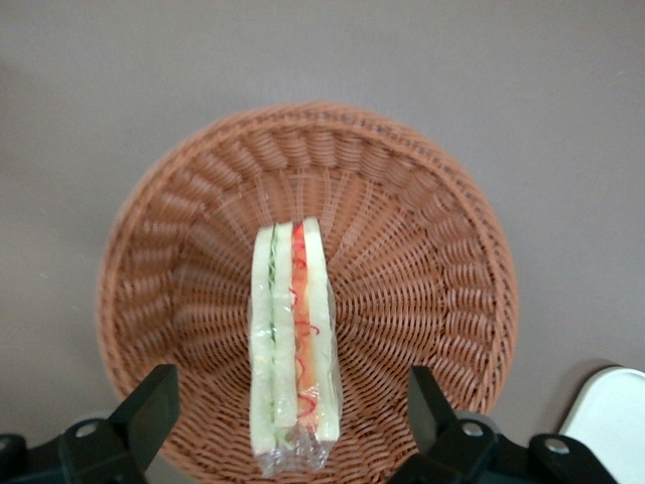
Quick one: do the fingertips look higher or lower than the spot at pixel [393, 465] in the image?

higher

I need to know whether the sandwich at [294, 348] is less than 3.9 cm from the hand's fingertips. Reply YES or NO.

NO

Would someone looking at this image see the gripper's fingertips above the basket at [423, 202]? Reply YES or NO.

NO

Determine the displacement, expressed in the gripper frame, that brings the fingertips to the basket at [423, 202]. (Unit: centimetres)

right 8.6 cm / up 6.4 cm / forward 13.8 cm

